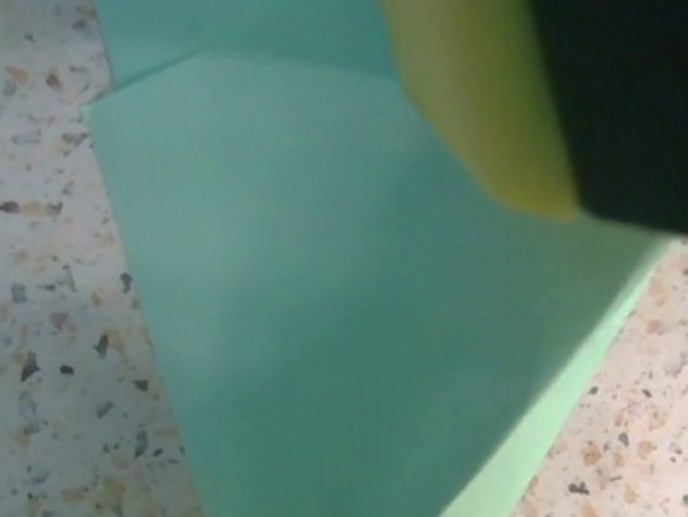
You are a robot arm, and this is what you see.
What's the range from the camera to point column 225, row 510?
91 mm
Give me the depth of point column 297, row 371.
95 mm
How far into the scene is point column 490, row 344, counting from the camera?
99 mm
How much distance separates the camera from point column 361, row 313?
98 mm
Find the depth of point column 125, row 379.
92 mm
